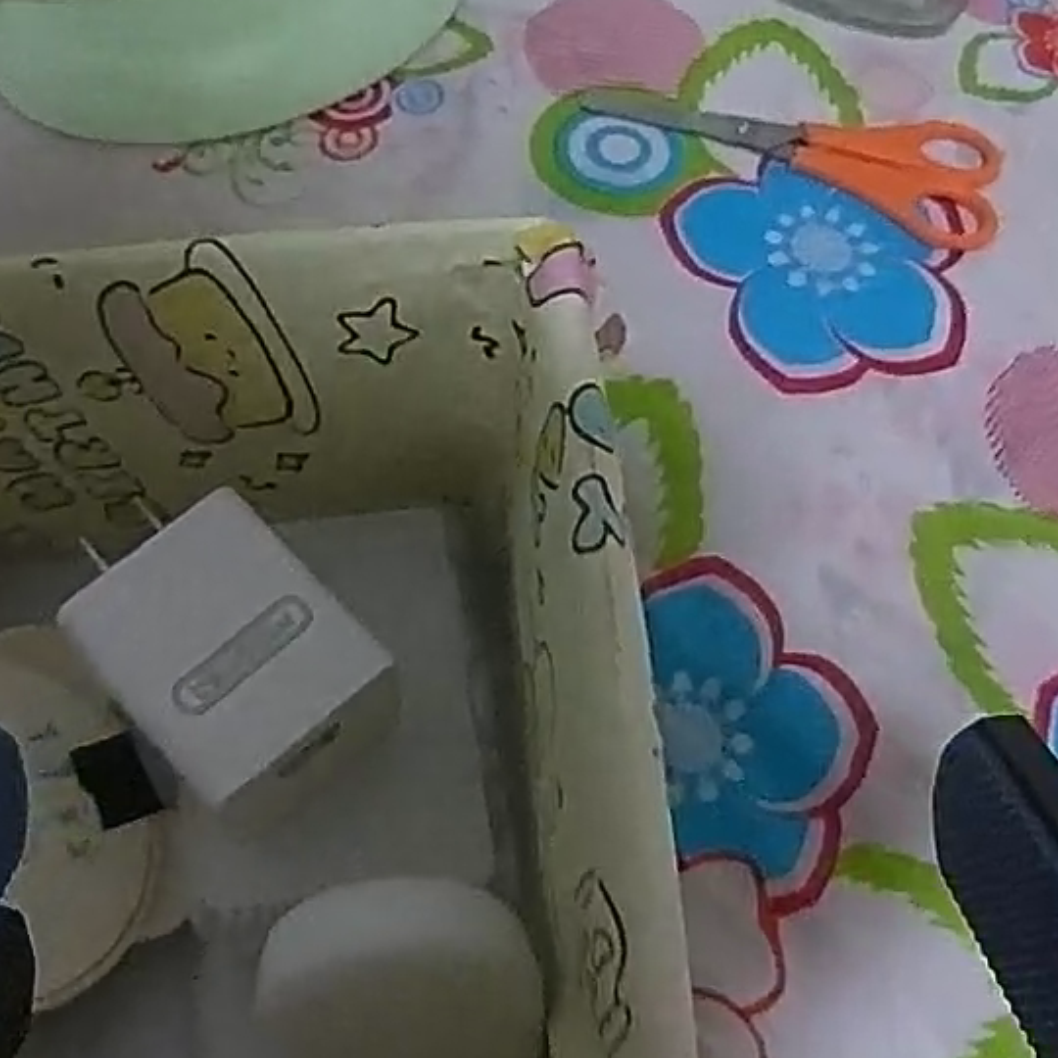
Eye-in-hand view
### check: width of the white plug adapter at [208, 631] < 3 inches?
Yes

### What is the distance between the camera and the cartoon-printed fabric storage box at [12, 402]? A rough figure will do.
8 inches

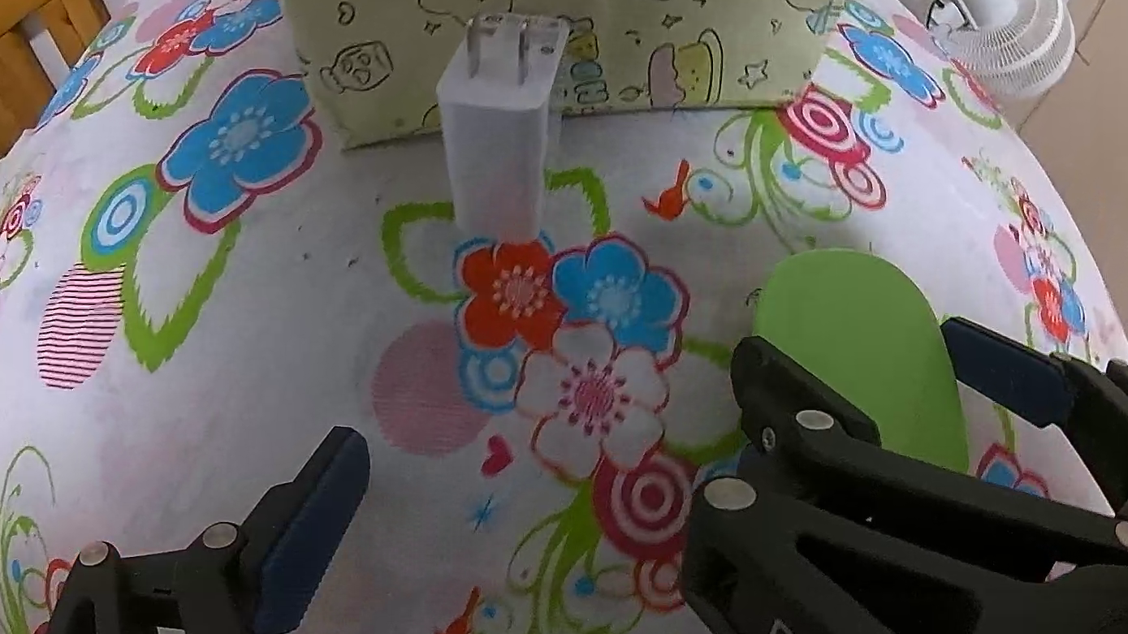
### What is the distance between the camera and the white charger at [494, 86]? A rough figure will do.
4 inches

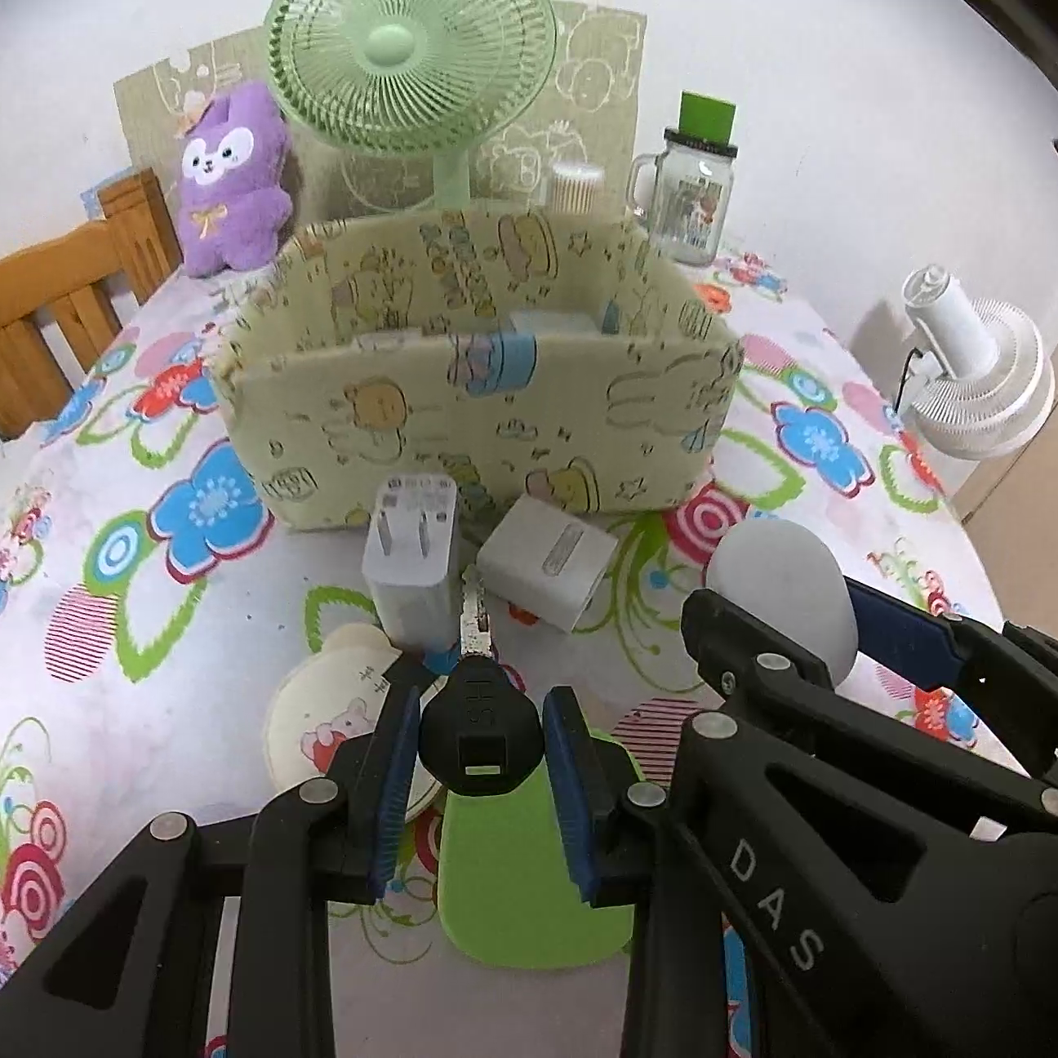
### What is the distance between the camera and the white charger plug at [409, 562]? A rough figure will do.
6 inches

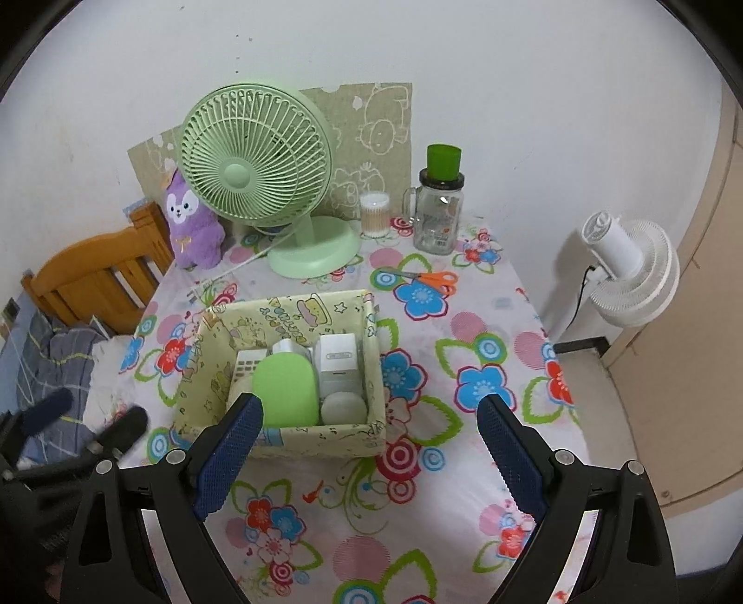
### What is the distance between the camera and the cartoon-print fabric box at [256, 324]? A rough figure will do.
13 inches

